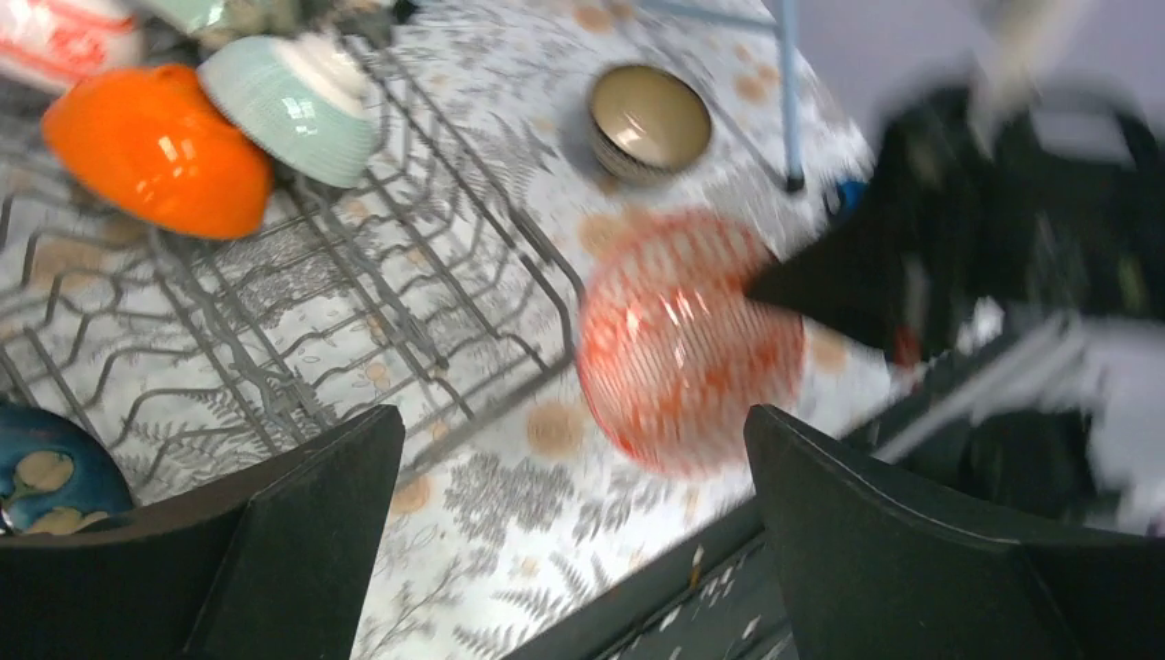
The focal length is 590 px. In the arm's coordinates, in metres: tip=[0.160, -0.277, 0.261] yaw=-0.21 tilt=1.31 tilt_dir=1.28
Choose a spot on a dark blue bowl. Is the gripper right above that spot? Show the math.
Dark blue bowl: pixel (48, 468)
Spot straight below the gripper: (454, 524)
Gap right in the image ≈ -0.181 m
Gap up in the image ≈ 0.005 m
Image right, in the arm's axes = (cos(yaw), sin(yaw)) = (cos(-0.21), sin(-0.21)) = (0.978, -0.208)
Image up, in the arm's axes = (-sin(yaw), cos(yaw)) = (0.208, 0.978)
Move = gap right × image right + gap up × image up = -0.181 × (0.978, -0.208) + 0.005 × (0.208, 0.978) = (-0.176, 0.043) m
Target = tip + move = (0.160, -0.277) + (-0.176, 0.043) = (-0.016, -0.234) m
Length of the move = √((-0.176)² + 0.043²) = 0.181 m
Lined up (within 0.02 m)? 0.181 ≥ 0.02, so no
